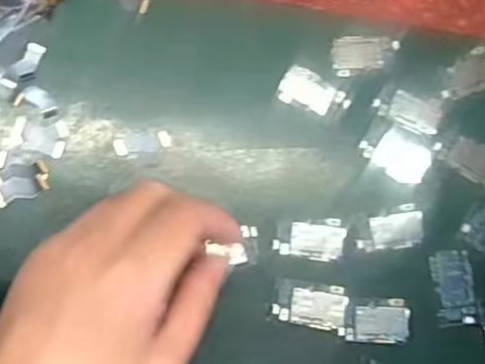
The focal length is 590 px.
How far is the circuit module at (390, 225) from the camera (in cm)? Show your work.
Opposite edges: (355, 241), (424, 231)
Actual size ≈ 3.7 cm
Size in pixels = sqrt((424 - 355)^2 + (241 - 231)^2) = 70 px
Depth = focal length * actual size / size in pixels = 590 * 3.7 / 70 = 31.2 cm
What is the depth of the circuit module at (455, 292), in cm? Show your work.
Opposite edges: (447, 249), (459, 326)
Actual size ≈ 4.2 cm
Size in pixels = sqrt((459 - 447)^2 + (326 - 249)^2) = 78 px
Depth = focal length * actual size / size in pixels = 590 * 4.2 / 78 = 31.8 cm
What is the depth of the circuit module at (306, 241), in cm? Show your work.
Opposite edges: (274, 237), (345, 243)
Actual size ≈ 3.7 cm
Size in pixels = sqrt((345 - 274)^2 + (243 - 237)^2) = 71 px
Depth = focal length * actual size / size in pixels = 590 * 3.7 / 71 = 30.7 cm
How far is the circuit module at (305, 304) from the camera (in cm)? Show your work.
Opposite edges: (274, 297), (347, 312)
Actual size ≈ 3.9 cm
Size in pixels = sqrt((347 - 274)^2 + (312 - 297)^2) = 75 px
Depth = focal length * actual size / size in pixels = 590 * 3.9 / 75 = 30.7 cm
